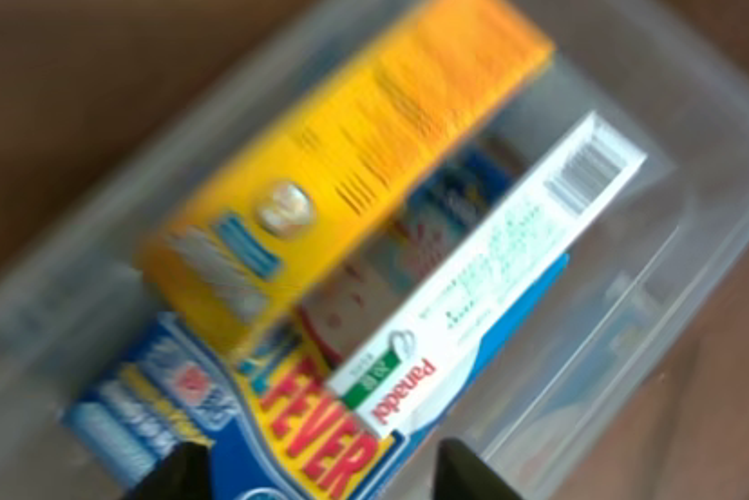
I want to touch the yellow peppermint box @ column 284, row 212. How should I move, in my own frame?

6 millimeters to the left, then 11 millimeters up, then 87 millimeters forward.

